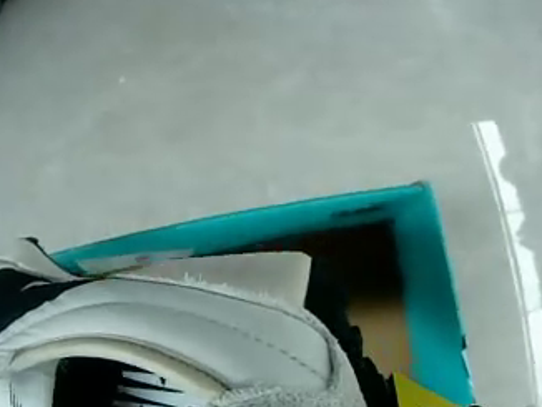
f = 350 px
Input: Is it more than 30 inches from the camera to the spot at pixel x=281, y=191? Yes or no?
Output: yes
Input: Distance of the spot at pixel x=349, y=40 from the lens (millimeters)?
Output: 1307 millimeters
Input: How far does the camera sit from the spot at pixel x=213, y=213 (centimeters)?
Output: 122.4 centimeters
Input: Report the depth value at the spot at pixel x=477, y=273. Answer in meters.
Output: 1.024 meters
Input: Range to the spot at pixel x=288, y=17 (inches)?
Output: 54.4 inches
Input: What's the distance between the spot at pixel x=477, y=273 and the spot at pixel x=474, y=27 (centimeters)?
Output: 109.6 centimeters
